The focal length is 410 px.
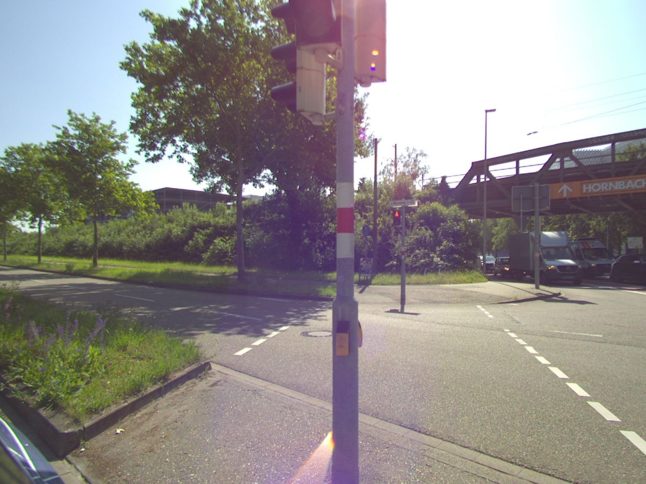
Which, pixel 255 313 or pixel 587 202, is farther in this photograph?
pixel 587 202

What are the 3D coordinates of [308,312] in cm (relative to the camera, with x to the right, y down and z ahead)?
(-42, 200, 1187)

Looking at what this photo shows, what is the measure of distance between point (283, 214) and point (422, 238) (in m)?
10.9

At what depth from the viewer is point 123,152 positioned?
31502 millimetres

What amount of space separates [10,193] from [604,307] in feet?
151

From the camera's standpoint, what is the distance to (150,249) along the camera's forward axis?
4710 cm

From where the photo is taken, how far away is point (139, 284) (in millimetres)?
21747

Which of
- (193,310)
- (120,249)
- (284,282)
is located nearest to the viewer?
(193,310)

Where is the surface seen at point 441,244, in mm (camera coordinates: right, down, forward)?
(7825, 152, 26603)

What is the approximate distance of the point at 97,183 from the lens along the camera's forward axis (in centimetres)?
2872

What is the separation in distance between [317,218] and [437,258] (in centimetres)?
959

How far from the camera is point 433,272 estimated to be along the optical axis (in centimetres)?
2404

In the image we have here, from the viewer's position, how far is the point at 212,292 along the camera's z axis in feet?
55.6

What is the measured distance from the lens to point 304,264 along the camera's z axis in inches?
1189

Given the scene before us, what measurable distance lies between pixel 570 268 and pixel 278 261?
2017 cm

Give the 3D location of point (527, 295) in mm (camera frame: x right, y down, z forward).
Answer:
(8500, 2163, 16631)

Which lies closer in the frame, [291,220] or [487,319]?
[487,319]

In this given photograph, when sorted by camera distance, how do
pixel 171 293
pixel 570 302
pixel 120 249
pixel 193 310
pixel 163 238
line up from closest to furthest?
1. pixel 193 310
2. pixel 570 302
3. pixel 171 293
4. pixel 163 238
5. pixel 120 249

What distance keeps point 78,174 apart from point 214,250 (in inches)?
548

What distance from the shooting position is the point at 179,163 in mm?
20885

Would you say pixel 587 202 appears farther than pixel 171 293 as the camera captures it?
Yes

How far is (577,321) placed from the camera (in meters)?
10.4

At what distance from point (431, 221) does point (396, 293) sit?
40.4ft
